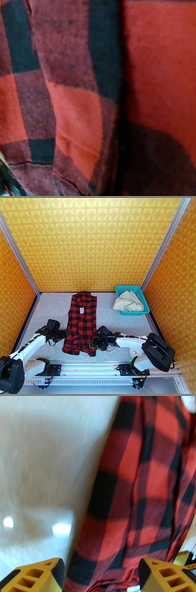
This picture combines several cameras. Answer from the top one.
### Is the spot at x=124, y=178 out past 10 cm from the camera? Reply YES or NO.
NO

